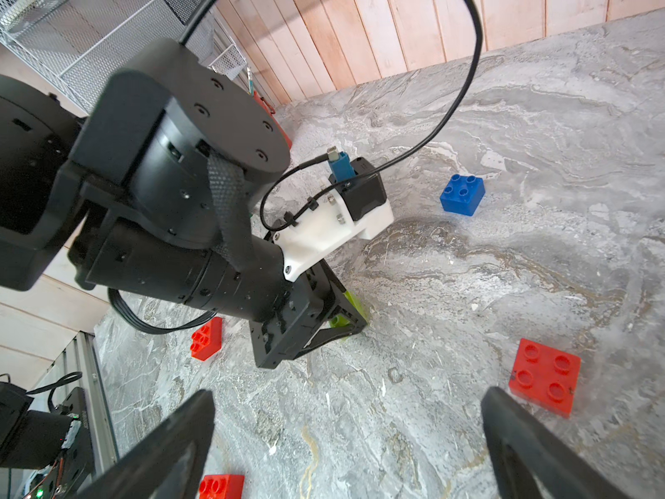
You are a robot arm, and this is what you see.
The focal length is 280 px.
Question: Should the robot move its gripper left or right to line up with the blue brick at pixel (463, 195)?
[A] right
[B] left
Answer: [A]

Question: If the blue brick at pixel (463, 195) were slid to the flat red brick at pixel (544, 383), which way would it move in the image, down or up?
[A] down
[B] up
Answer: [A]

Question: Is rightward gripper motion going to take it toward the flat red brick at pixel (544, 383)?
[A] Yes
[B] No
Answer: [A]

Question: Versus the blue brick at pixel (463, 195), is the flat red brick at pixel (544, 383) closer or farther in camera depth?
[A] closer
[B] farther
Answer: [A]

